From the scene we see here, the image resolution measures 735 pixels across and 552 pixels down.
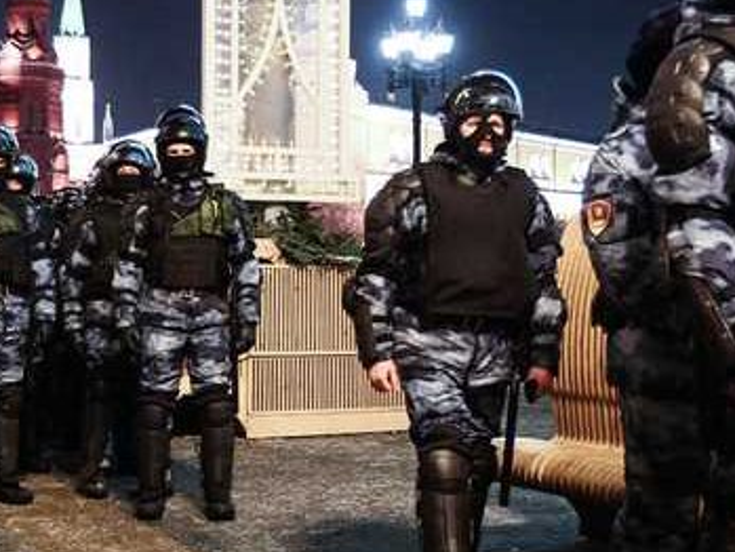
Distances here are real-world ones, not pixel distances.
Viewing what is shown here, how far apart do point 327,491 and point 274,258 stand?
305 cm

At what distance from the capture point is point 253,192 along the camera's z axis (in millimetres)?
11243

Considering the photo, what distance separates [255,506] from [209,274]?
1.29 metres

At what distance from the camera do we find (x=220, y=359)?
22.2 feet

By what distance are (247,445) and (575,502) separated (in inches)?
179

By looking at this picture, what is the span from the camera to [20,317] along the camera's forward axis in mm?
7211

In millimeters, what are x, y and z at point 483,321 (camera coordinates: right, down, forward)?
(410, 164, 4644)

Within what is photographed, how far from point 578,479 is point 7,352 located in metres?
3.56

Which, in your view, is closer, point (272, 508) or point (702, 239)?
point (702, 239)

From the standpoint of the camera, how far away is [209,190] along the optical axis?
6900mm

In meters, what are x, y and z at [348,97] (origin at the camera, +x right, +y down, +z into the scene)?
(-0.19, -1.66, 11.97)

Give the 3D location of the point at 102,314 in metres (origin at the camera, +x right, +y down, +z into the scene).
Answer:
(-1.70, 0.25, 8.01)

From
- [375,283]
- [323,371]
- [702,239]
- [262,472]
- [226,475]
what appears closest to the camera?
[702,239]

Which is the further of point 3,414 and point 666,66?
point 3,414

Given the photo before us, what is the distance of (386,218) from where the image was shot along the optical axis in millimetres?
4682

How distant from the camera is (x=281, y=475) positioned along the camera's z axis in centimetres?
804

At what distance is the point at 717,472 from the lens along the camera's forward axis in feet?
10.3

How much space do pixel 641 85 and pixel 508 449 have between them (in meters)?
1.37

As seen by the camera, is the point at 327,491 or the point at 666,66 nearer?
the point at 666,66

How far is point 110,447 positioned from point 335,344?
216 centimetres

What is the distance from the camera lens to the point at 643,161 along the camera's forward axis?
371 centimetres

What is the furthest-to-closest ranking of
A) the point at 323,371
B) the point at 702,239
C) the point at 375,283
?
the point at 323,371 > the point at 375,283 > the point at 702,239

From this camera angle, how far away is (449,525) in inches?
171
